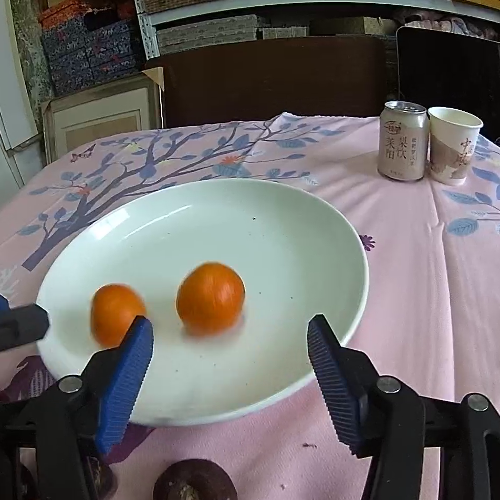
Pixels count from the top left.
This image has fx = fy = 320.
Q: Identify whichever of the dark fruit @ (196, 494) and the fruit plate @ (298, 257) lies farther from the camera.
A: fruit plate
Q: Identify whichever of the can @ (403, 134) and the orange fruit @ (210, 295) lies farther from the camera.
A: can
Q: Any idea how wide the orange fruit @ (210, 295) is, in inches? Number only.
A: 1.8
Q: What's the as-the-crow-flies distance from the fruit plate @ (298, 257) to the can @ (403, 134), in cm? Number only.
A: 20.6
